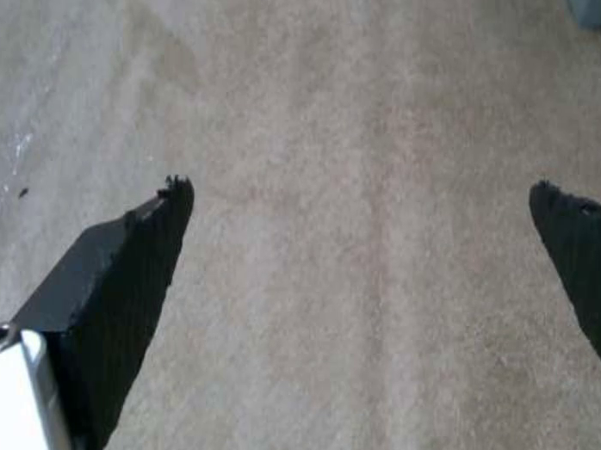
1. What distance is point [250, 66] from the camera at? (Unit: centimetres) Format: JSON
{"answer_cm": 55.0}
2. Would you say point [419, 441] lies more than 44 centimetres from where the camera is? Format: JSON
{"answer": false}
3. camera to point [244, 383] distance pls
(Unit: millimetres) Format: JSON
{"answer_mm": 376}
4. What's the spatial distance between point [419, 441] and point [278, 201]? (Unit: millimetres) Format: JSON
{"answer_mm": 223}
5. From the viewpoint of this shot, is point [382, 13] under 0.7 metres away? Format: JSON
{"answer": true}
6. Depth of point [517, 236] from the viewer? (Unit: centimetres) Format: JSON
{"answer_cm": 38.5}
